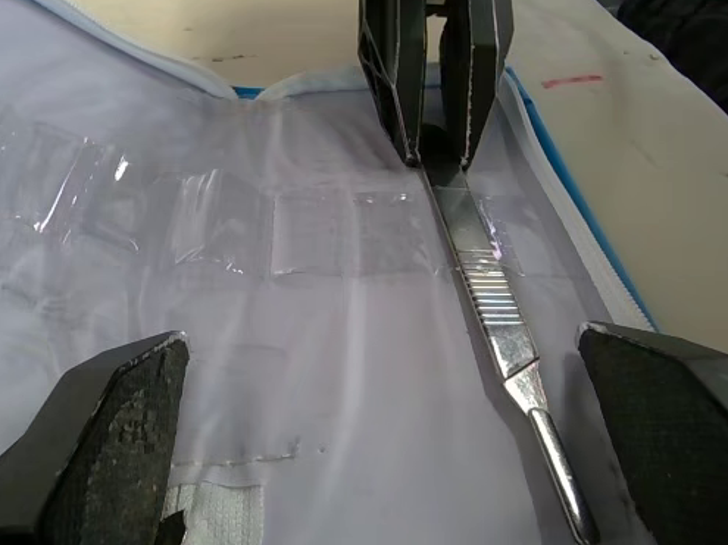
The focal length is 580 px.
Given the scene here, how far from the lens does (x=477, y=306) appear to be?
110 mm

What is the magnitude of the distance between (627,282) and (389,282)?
0.157ft

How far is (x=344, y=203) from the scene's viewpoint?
0.433ft

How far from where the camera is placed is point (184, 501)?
82 millimetres

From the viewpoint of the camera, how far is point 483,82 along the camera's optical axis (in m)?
0.140

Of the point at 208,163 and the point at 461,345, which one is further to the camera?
the point at 208,163

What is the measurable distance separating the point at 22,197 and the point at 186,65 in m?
0.067

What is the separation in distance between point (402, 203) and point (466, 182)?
0.057 ft

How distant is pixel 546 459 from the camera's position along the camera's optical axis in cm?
8.8

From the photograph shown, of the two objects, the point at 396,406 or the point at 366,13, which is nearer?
the point at 396,406

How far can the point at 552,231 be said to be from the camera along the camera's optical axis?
0.127m

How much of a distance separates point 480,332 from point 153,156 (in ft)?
0.300

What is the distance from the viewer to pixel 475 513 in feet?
0.268

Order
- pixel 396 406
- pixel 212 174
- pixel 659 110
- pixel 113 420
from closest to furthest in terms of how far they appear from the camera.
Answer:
1. pixel 113 420
2. pixel 396 406
3. pixel 212 174
4. pixel 659 110

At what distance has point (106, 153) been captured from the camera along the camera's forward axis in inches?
5.39

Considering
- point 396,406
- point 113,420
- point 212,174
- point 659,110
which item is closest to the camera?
point 113,420

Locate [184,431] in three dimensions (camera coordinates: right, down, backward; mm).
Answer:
(-29, 25, -91)

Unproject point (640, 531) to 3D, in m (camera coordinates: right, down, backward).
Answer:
(0.039, 0.037, -0.082)

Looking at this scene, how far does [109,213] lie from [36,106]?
1.85 inches

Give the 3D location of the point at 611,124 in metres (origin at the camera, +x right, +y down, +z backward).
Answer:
(0.070, -0.042, -0.168)

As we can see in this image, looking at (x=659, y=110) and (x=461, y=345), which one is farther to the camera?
(x=659, y=110)

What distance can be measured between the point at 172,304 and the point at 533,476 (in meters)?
0.070

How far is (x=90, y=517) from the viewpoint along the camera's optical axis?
2.34 inches
